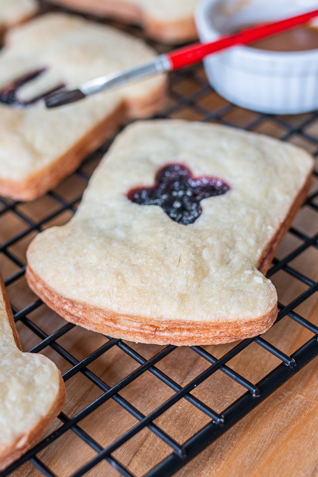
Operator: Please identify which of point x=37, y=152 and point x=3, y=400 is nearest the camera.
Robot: point x=3, y=400
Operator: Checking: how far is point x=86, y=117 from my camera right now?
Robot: 13.3 inches
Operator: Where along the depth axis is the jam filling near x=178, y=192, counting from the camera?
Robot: 11.7 inches
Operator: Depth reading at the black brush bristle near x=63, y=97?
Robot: 12.1 inches
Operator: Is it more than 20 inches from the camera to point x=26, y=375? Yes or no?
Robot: no
